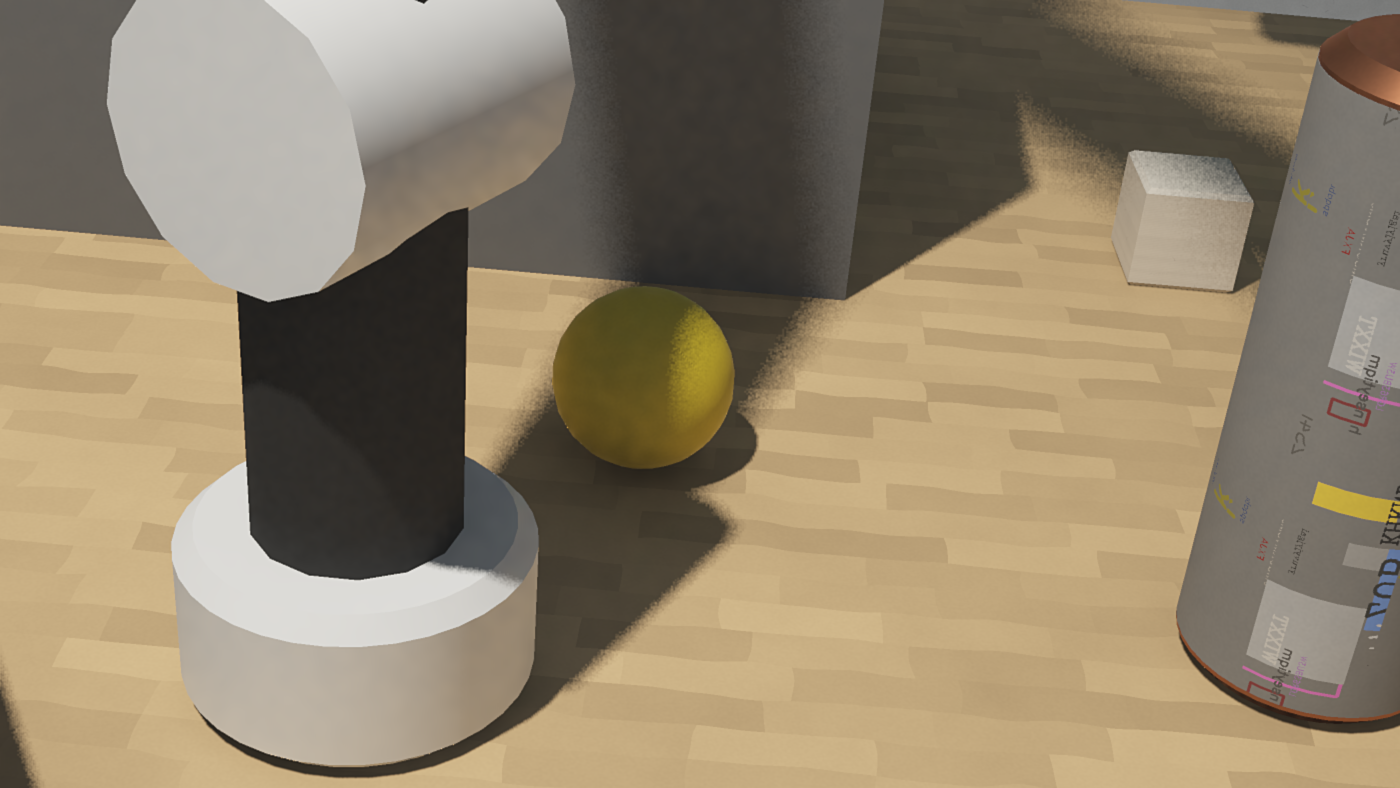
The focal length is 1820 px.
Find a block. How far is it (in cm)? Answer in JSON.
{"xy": [1181, 221], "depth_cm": 53.2}
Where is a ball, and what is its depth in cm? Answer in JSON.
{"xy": [643, 377], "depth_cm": 40.7}
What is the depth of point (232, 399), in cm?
44.7
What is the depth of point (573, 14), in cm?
48.2
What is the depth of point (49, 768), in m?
0.33
